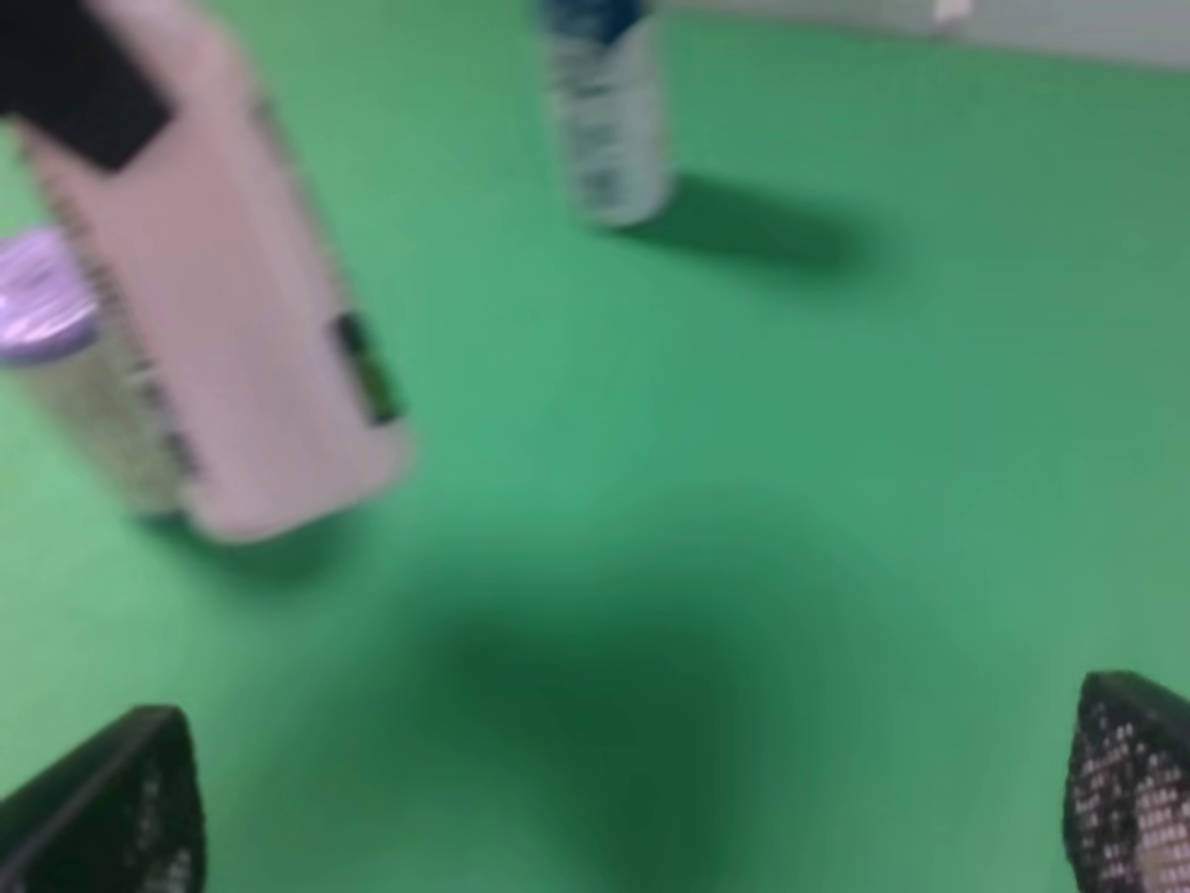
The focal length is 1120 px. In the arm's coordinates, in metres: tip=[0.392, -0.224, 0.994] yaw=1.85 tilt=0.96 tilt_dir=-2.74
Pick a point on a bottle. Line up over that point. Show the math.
Bottle: at (225, 317)
Where the gripper would land: below the picture
Gap right in the picture: about -0.094 m
Gap up in the picture: about 0.116 m
Picture right, in the arm's axes = (cos(yaw), sin(yaw)) = (cos(1.85), sin(1.85)) = (-0.276, 0.961)
Picture up, in the arm's axes = (-sin(yaw), cos(yaw)) = (-0.961, -0.276)
Move = gap right * picture right + gap up * picture up = -0.094 * (-0.276, 0.961) + 0.116 * (-0.961, -0.276) = (-0.086, -0.122) m
Goal = tip + move = (0.392, -0.224) + (-0.086, -0.122) = (0.306, -0.346) m
Distance to move = sqrt((-0.086)^2 + (-0.122)^2) = 0.149 m
Lined up before moving (within 0.02 m)? 0.149 >= 0.02, so no
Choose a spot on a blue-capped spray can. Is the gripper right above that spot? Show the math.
Blue-capped spray can: at (605, 103)
Where the gripper would land: below the picture
Gap right in the picture: about -0.030 m
Gap up in the picture: about 0.325 m
Picture right, in the arm's axes = (cos(yaw), sin(yaw)) = (cos(1.85), sin(1.85)) = (-0.276, 0.961)
Picture up, in the arm's axes = (-sin(yaw), cos(yaw)) = (-0.961, -0.276)
Move = gap right * picture right + gap up * picture up = -0.030 * (-0.276, 0.961) + 0.325 * (-0.961, -0.276) = (-0.304, -0.119) m
Goal = tip + move = (0.392, -0.224) + (-0.304, -0.119) = (0.088, -0.343) m
Distance to move = sqrt((-0.304)^2 + (-0.119)^2) = 0.326 m
Lined up (within 0.02 m)? 0.326 >= 0.02, so no
